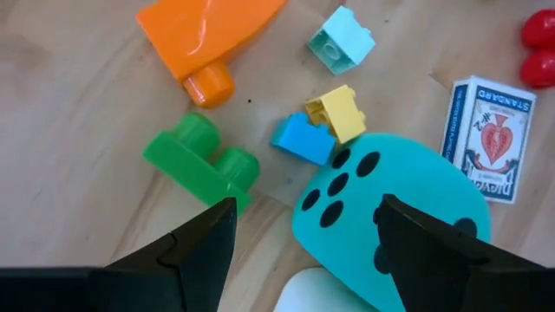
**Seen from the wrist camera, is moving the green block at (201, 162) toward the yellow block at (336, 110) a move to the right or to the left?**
right

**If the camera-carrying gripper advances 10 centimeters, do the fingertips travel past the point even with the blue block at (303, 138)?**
Yes

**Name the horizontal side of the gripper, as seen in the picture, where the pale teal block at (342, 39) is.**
right

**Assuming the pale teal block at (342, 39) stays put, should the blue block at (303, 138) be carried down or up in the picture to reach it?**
up

